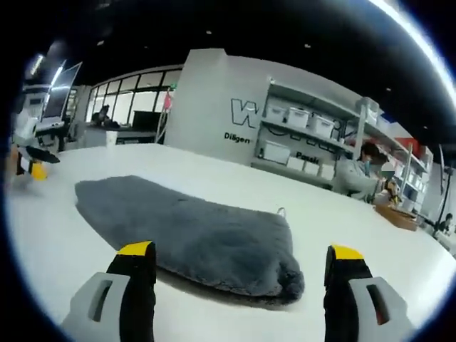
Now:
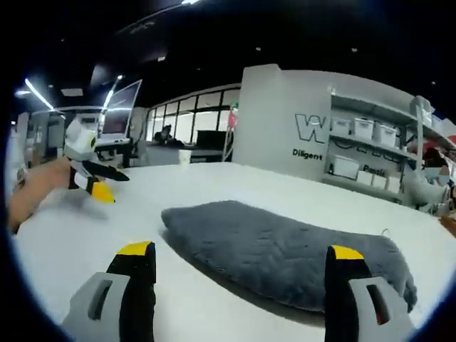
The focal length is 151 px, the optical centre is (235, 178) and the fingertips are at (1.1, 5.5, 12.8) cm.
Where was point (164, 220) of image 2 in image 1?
[77, 193]
